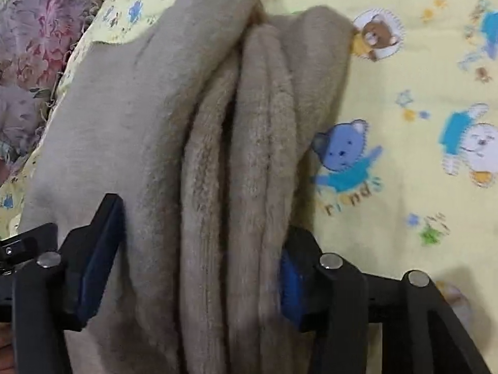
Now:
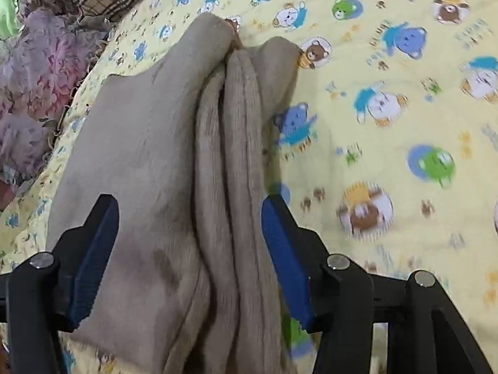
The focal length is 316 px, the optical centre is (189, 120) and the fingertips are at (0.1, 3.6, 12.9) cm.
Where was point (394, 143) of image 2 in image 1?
[493, 217]
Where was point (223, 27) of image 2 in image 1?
out of view
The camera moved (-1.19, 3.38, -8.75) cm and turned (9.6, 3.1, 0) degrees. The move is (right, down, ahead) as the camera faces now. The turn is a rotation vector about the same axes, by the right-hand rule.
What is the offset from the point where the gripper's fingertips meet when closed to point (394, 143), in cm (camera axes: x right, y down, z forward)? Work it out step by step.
Same point in image 1: (493, 217)
Lens distortion: too large to triangulate
Estimated depth ~ 15.6 cm
Right of the camera ~ 12.0 cm
Down from the camera ~ 1.3 cm
Offset = (right, down, depth) - fingertips = (12.0, 1.3, 15.6) - (0.1, 3.6, 12.9) = (11.9, -2.3, 2.7) cm
Is that point where the fingertips would close? no
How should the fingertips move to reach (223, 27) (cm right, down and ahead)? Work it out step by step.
Same point in image 1: out of view, so can't triangulate
Estimated depth ~ 24.4 cm
Right of the camera ~ 2.8 cm
Down from the camera ~ -7.4 cm
Offset = (right, down, depth) - fingertips = (2.8, -7.4, 24.4) - (0.1, 3.6, 12.9) = (2.7, -11.0, 11.5) cm
Is that point where the fingertips would close? no
